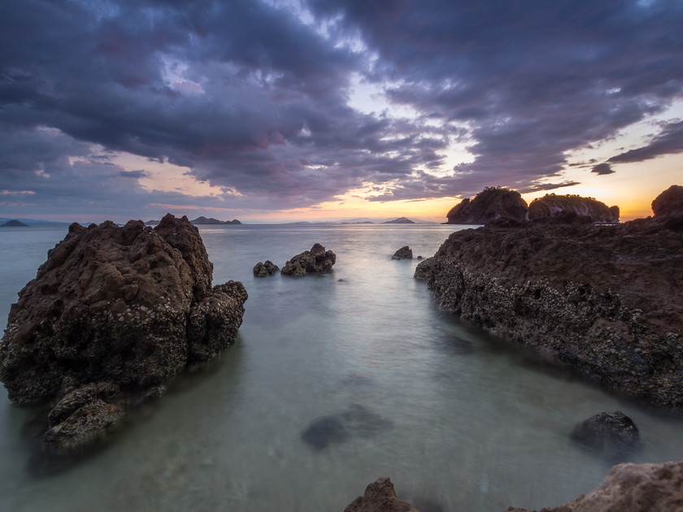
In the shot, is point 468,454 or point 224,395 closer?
point 468,454

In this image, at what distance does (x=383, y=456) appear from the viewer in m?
3.90

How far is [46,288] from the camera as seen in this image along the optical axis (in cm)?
568

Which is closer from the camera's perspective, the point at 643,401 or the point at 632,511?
the point at 632,511

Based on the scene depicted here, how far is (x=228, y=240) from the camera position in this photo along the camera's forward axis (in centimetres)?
4722

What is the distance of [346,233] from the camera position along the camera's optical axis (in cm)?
6975

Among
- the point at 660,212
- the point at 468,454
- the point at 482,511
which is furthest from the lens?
the point at 660,212

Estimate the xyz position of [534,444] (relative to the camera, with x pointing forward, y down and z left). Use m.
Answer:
(3.98, 2.46, -2.51)

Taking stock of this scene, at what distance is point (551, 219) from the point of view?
1128 centimetres

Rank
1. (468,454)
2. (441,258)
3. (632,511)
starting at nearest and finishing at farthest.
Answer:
(632,511) < (468,454) < (441,258)

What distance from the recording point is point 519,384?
539 cm

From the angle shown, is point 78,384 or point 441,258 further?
point 441,258

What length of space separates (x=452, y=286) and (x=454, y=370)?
4107 millimetres

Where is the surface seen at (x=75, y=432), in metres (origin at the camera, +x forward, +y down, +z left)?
(3.96, 2.28, 3.44)

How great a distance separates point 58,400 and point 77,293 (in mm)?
1645

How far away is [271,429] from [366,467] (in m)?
1.52

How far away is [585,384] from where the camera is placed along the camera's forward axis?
5.15 metres

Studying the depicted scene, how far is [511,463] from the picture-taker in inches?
146

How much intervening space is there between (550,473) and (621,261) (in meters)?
4.33

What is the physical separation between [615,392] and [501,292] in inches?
111

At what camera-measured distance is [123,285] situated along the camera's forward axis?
518 centimetres

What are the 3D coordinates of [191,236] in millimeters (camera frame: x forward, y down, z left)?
(7941, -517, 3892)

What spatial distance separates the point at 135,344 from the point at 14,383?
5.73 feet
